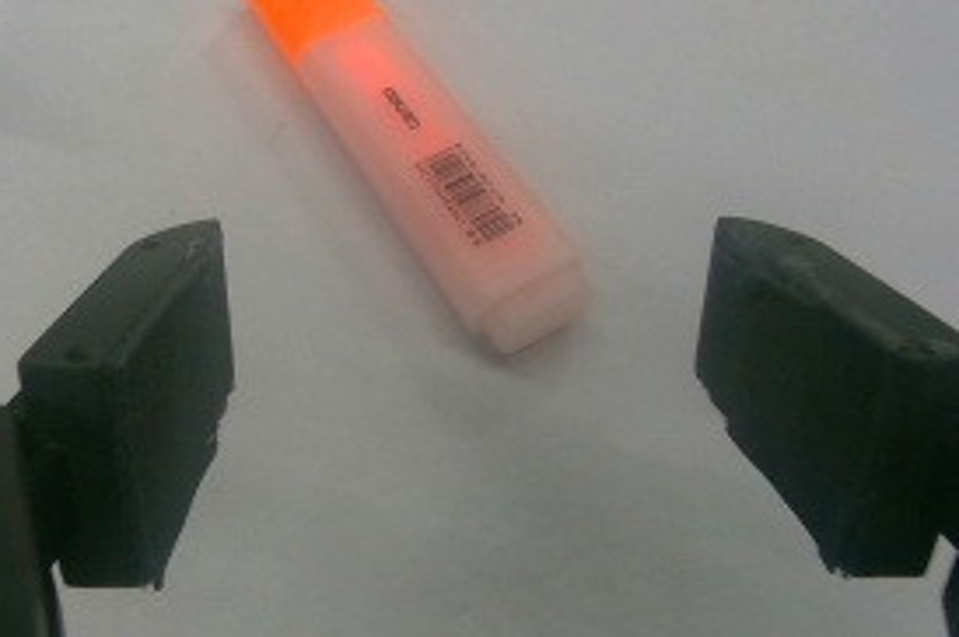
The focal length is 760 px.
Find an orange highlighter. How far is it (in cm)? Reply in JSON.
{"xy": [488, 239], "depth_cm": 14.0}
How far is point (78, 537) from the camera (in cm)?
7.1
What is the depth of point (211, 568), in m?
0.12
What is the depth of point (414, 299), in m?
0.15
